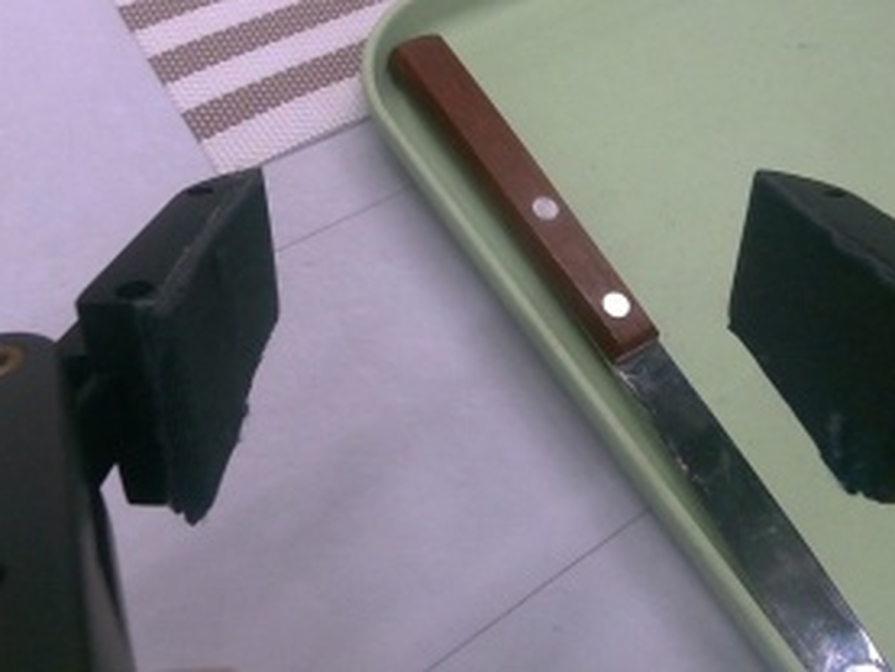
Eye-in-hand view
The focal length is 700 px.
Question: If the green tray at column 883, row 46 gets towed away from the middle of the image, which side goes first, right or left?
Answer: right

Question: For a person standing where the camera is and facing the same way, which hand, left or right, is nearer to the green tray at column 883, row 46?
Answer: right

